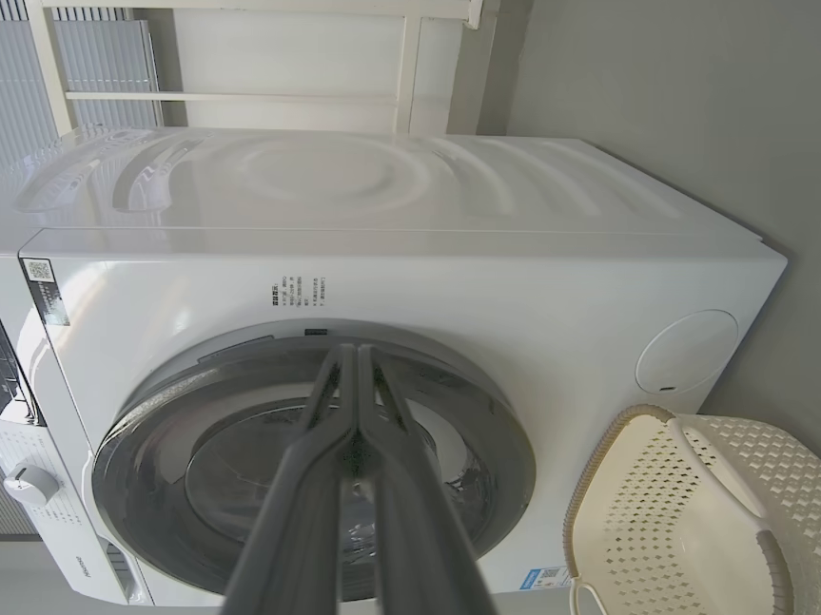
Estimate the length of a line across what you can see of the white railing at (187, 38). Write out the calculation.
Real size ≈ 79.4 cm
Endpoints: (33, 38), (419, 38)
Size in pixels = 419 - 33 = 386 px
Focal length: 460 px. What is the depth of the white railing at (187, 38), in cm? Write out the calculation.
Distance from the camera = focal length × real size / size in pixels = 460 × 79.4 / 386 = 94.6 cm
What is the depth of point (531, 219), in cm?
44.0
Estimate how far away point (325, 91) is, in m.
1.092
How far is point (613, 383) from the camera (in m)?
0.457
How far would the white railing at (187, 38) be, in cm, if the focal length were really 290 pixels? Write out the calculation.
Distance from the camera = focal length × real size / size in pixels = 290 × 79.4 / 386 = 59.7 cm
